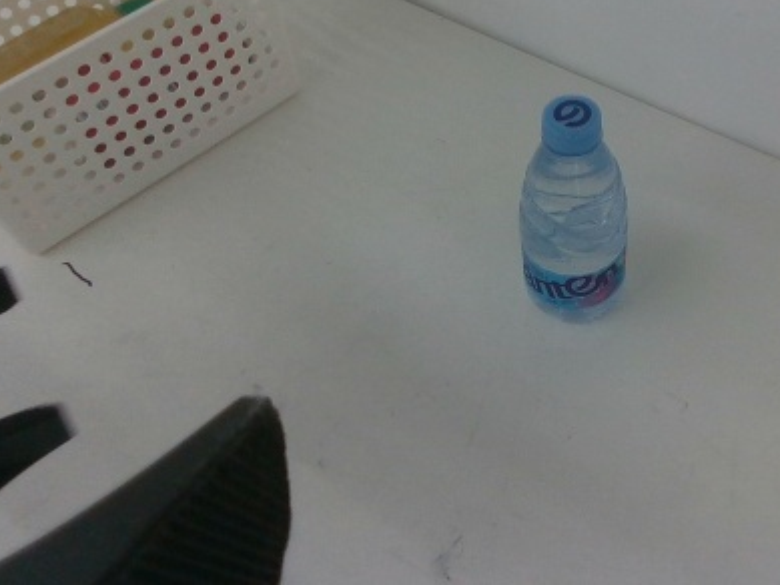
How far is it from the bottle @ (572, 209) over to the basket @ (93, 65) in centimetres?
31.7 cm.
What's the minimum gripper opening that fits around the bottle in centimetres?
6.0 cm.
